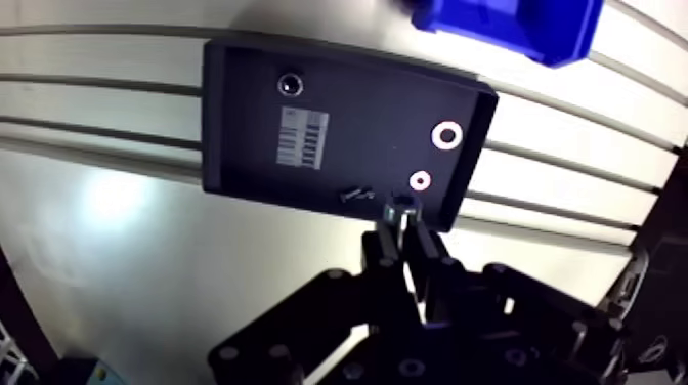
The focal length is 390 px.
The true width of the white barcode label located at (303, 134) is 1.4 inches.
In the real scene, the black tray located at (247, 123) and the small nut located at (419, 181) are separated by 5.8 inches, point to point.
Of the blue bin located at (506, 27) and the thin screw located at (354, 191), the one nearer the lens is the blue bin.
